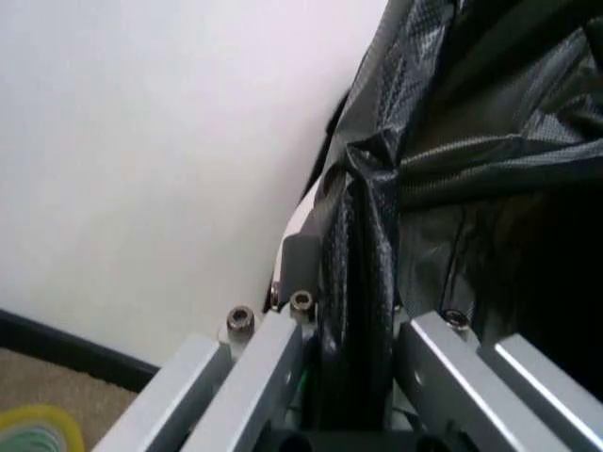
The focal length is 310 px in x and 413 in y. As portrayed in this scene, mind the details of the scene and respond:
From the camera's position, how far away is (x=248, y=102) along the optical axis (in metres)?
0.367

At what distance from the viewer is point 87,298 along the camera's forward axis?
43.7 centimetres

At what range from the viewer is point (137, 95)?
0.354 metres

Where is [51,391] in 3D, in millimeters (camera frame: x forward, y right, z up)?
(443, -360, -178)

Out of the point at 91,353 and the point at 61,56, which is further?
the point at 91,353

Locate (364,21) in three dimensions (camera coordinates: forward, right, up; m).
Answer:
(0.348, 0.074, 0.177)

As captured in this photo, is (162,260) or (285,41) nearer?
(285,41)

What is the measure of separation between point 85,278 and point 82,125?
0.164 meters

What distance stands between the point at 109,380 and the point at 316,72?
472 mm

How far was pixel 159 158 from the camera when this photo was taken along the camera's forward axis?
1.247 feet

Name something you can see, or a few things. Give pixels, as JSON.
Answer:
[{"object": "trash bin", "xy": [299, 221]}]

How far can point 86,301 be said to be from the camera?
0.439 m

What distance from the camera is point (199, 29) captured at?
1.105 feet

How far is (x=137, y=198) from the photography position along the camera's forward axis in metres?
0.394

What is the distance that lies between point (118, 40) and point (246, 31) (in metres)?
0.140

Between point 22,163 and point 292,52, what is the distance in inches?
13.37

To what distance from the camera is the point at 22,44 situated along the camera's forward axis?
0.327 meters
